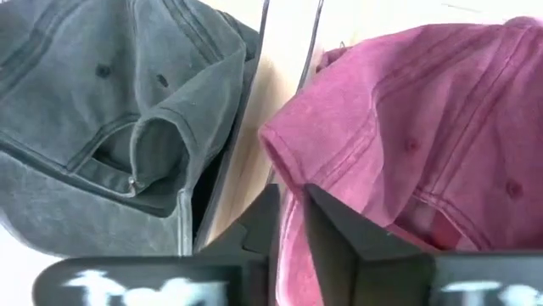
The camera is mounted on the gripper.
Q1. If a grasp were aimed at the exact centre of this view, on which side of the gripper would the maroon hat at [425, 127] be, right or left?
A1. right

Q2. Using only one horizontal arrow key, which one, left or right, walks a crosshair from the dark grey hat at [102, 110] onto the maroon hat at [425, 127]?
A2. right

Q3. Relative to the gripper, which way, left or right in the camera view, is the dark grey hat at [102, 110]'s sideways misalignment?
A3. left

